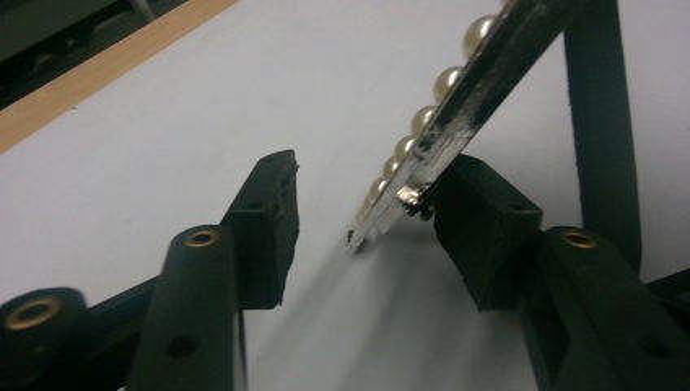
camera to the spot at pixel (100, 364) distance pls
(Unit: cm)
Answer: 6.2 centimetres
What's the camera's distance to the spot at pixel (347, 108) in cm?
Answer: 23.6 centimetres
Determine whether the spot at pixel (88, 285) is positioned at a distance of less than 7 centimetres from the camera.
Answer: no
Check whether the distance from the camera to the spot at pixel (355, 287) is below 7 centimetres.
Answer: no
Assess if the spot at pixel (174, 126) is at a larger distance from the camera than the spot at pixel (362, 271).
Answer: yes
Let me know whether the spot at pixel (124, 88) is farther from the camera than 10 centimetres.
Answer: yes
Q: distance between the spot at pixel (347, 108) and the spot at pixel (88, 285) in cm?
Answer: 17.5 centimetres
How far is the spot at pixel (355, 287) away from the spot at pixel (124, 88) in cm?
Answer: 24.2 centimetres
